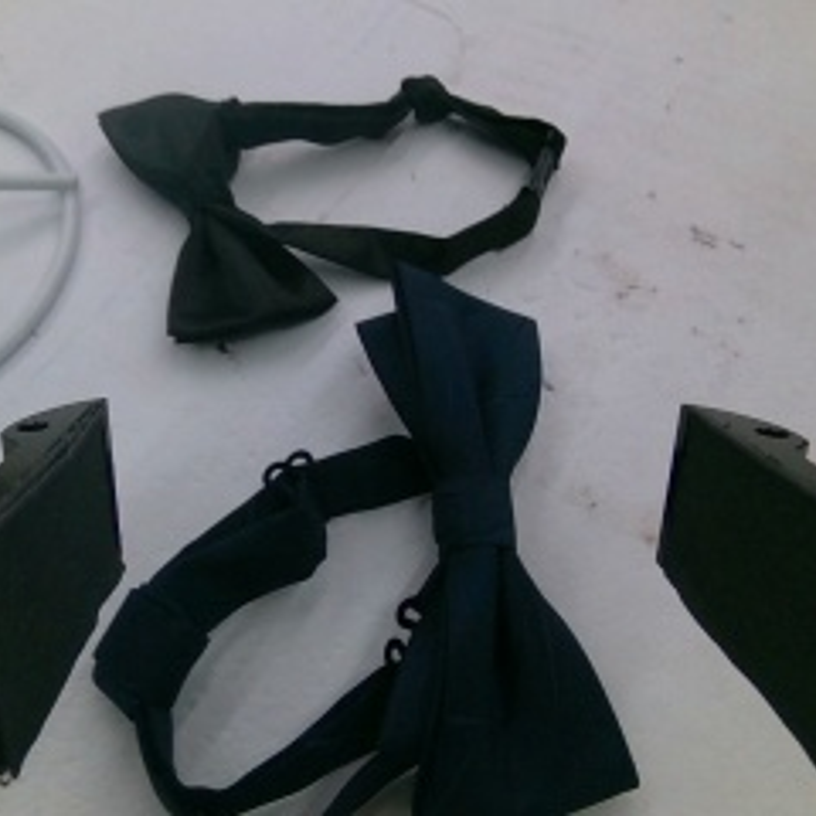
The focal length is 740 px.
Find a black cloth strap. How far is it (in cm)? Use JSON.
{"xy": [249, 290], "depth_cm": 20.2}
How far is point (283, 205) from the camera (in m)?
0.234
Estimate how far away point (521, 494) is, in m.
0.183
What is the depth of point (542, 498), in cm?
18.2
